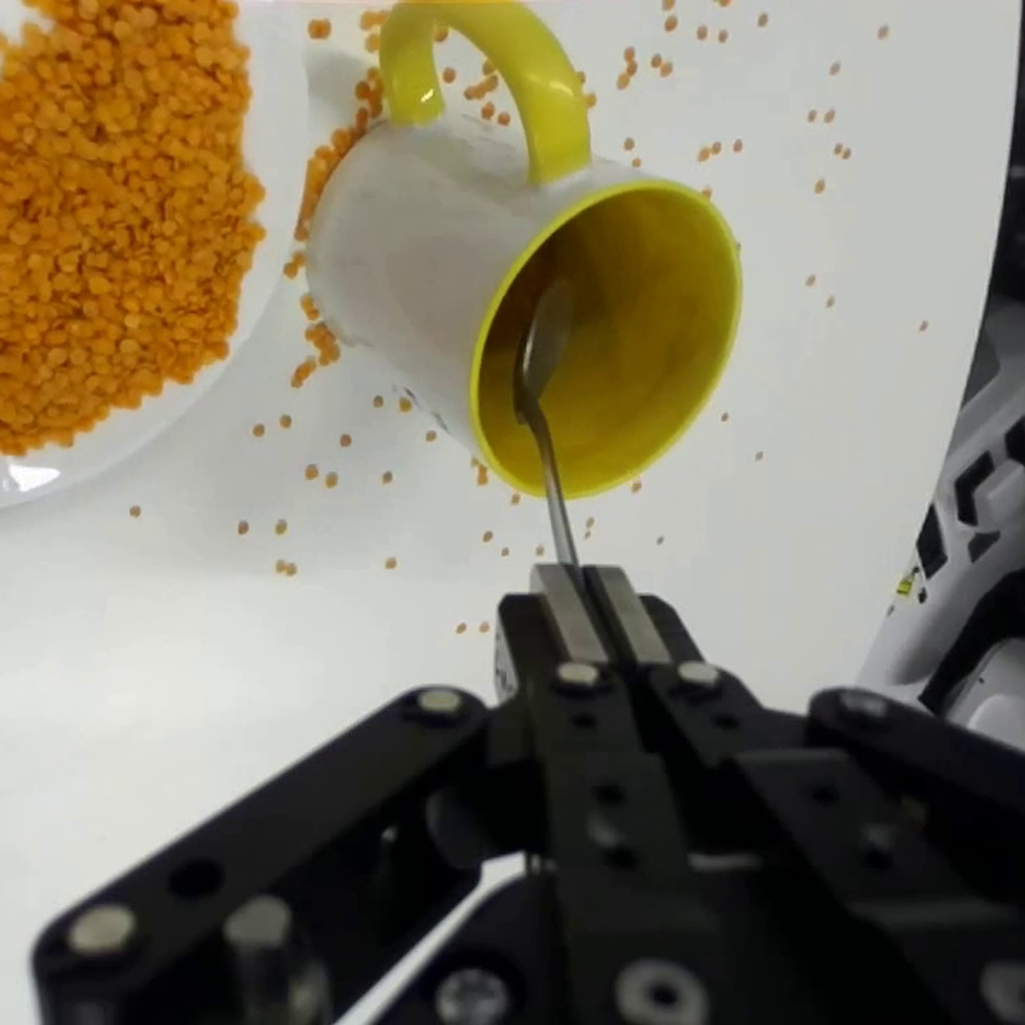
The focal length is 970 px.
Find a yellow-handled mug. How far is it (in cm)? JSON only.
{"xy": [463, 215], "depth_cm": 22.8}
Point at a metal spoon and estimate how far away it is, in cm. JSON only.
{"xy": [551, 339], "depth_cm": 27.8}
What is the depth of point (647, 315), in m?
0.270
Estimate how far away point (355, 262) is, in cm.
26.5
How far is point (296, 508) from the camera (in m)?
0.333
